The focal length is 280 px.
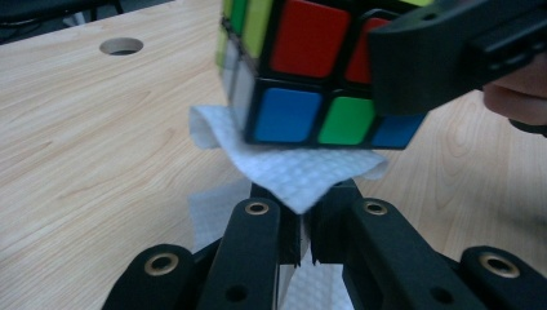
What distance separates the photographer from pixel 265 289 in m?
0.06

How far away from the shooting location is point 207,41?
0.38 metres

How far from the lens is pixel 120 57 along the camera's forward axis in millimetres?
328

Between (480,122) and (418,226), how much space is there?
191mm

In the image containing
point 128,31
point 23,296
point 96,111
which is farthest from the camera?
point 128,31

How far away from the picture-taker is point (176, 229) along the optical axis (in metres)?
0.18

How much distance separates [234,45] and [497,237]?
24.3 centimetres

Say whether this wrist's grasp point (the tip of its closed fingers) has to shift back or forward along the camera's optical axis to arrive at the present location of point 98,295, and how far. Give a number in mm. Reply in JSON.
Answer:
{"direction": "forward", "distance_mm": 40}

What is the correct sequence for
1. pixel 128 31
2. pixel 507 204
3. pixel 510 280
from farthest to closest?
pixel 128 31, pixel 507 204, pixel 510 280

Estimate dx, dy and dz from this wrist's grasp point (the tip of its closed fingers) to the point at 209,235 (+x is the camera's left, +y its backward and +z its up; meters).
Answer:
(0.051, -0.070, -0.045)

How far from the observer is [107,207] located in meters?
0.19

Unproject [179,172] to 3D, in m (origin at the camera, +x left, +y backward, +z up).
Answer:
(0.073, -0.219, -0.013)

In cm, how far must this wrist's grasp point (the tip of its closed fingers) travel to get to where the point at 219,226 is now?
9.6

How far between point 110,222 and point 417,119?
0.19 m

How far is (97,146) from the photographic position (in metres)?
0.23

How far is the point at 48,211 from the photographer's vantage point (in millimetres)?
184

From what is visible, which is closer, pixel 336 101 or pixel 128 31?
pixel 336 101

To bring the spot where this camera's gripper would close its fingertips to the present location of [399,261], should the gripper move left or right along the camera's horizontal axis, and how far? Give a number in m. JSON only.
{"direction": "right", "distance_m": 0.019}

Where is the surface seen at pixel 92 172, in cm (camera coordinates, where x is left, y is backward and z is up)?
(13.7, -20.9, -1.3)

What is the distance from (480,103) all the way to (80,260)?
431mm

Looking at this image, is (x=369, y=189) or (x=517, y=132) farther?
(x=517, y=132)

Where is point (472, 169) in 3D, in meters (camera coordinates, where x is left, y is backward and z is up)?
(-0.185, -0.259, -0.013)

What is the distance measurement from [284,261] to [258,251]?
0.105ft

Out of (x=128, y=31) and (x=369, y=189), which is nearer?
(x=369, y=189)

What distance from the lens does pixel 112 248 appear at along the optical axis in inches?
6.76

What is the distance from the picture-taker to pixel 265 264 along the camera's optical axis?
64 millimetres

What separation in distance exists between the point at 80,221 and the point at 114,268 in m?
0.04
